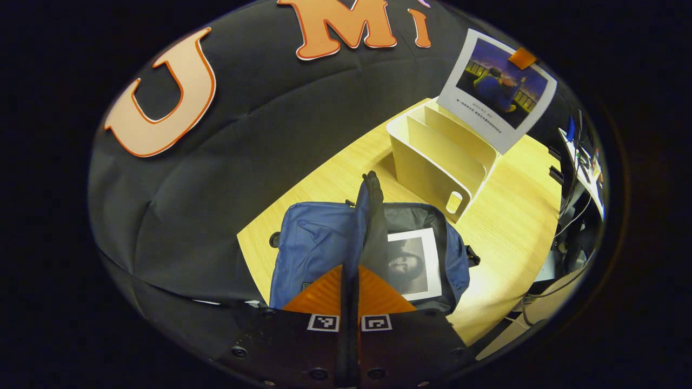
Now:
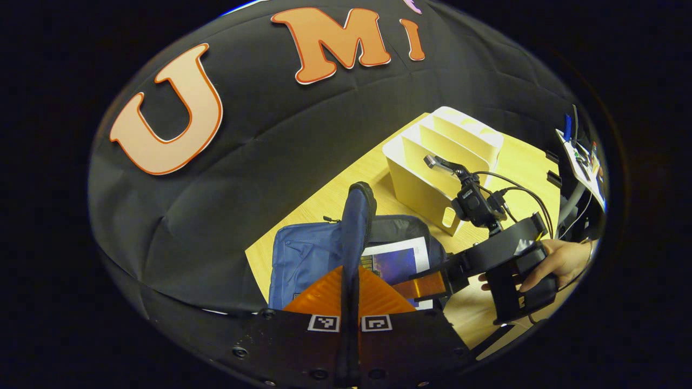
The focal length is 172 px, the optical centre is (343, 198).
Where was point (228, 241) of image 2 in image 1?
[219, 225]
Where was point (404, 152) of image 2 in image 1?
[408, 132]
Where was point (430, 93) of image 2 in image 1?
[433, 80]
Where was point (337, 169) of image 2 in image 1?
[336, 148]
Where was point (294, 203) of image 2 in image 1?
[289, 183]
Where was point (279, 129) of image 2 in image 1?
[275, 104]
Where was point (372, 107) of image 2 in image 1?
[375, 87]
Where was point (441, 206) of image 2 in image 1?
[446, 190]
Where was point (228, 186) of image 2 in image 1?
[219, 166]
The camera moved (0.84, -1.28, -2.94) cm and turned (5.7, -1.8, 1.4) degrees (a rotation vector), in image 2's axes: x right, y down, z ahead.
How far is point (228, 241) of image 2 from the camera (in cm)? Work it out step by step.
Match in image 1: (219, 225)
Lens distortion: too large to triangulate
Depth by eye: about 48.3 cm
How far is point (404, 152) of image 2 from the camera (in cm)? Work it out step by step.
Match in image 1: (408, 132)
Lens distortion: too large to triangulate
Depth by eye: about 43.6 cm
